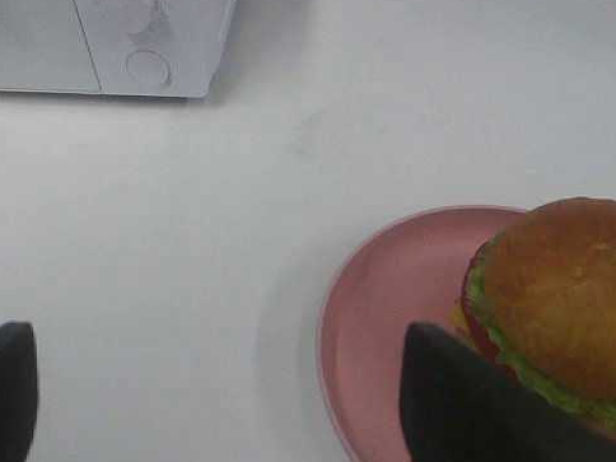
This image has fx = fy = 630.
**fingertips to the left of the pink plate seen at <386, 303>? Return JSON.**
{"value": true}

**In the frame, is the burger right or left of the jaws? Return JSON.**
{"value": "right"}

